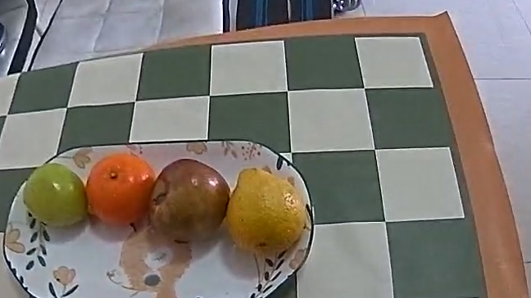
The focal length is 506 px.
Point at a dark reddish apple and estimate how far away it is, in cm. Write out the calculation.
Pixel: (188, 199)
Endpoints: (180, 239), (198, 161)
Span in the image = sqrt((198 - 180)**2 + (239 - 161)**2) = 80 px
Physical span ~ 6.4 cm
Depth = focal length * physical span / span in the image = 506 * 6.4 / 80 = 40.5 cm
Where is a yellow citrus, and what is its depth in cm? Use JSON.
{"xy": [266, 209], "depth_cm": 37.1}
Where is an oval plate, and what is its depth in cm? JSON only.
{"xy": [92, 281], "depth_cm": 42.6}
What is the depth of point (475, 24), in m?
1.49
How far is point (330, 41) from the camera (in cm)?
53.6
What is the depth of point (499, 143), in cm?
126.1
